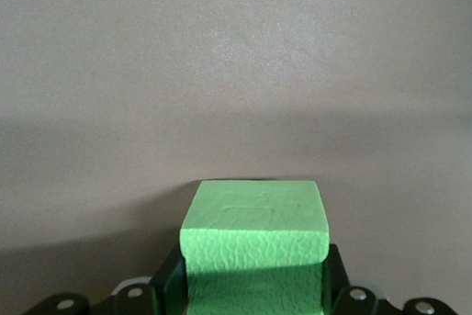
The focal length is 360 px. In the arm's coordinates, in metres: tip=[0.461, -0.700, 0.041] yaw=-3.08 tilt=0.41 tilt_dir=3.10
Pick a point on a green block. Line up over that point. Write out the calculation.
Green block: at (254, 236)
Spot straight below the gripper: (256, 271)
Offset right in the image ≈ -0.008 m
Offset up in the image ≈ 0.027 m
Image right, in the arm's axes = (cos(yaw), sin(yaw)) = (cos(-3.08), sin(-3.08)) = (-0.998, -0.062)
Image up, in the arm's axes = (-sin(yaw), cos(yaw)) = (0.062, -0.998)
Move = offset right * image right + offset up * image up = -0.008 * (-0.998, -0.062) + 0.027 * (0.062, -0.998) = (0.010, -0.026) m
Goal = tip + move = (0.461, -0.700) + (0.010, -0.026) = (0.471, -0.726) m
Distance to move = sqrt(0.010^2 + (-0.026)^2) = 0.028 m
Lined up already (within 0.02 m)? 0.028 >= 0.02, so no
